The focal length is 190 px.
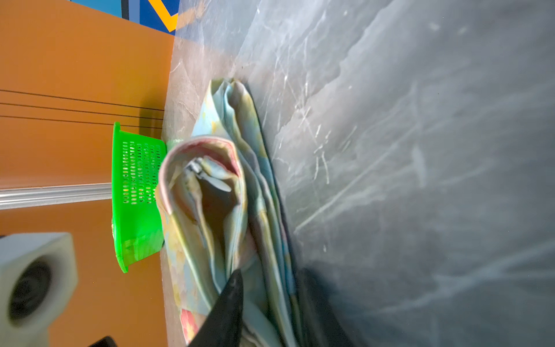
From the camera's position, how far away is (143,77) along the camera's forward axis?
1.448ft

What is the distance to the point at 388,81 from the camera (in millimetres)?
64

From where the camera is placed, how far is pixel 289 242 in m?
0.11

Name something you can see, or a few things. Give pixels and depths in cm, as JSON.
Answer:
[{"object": "green basket", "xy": [135, 195], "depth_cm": 37.0}]

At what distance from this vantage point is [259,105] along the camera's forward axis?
0.421 feet

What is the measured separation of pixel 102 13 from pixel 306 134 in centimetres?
44.6

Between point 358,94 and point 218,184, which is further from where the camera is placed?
point 218,184

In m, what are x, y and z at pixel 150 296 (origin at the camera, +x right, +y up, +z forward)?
(-0.408, -0.408, 0.660)

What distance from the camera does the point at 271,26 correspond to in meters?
0.12

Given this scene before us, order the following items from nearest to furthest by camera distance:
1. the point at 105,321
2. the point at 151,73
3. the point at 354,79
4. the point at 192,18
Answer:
1. the point at 354,79
2. the point at 192,18
3. the point at 151,73
4. the point at 105,321

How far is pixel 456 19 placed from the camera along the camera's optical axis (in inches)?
1.97

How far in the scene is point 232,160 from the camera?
10.9cm

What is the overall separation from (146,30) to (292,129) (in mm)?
426

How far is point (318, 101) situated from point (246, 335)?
0.10 m

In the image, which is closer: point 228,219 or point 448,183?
point 448,183

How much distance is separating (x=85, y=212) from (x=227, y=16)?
0.84m

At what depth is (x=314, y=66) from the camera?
0.291 feet

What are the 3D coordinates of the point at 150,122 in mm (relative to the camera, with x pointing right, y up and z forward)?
(-342, 123, 554)
